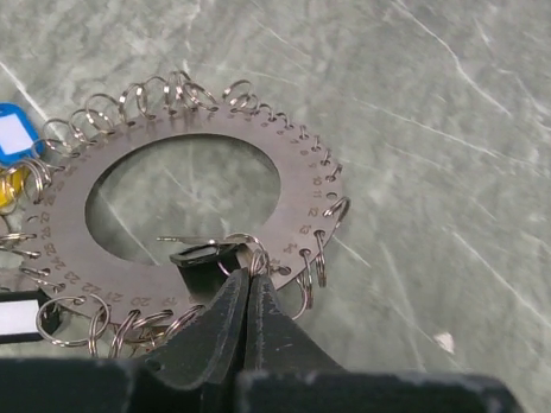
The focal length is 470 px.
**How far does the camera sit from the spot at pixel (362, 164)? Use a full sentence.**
As far as I can tell, the spot at pixel (362, 164) is 255 mm from the camera.

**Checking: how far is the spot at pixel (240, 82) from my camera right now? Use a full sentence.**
Relative to the camera, the spot at pixel (240, 82) sits at a depth of 272 mm.

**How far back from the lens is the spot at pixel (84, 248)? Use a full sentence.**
Along the camera's viewing axis, the spot at pixel (84, 248) is 200 mm out.

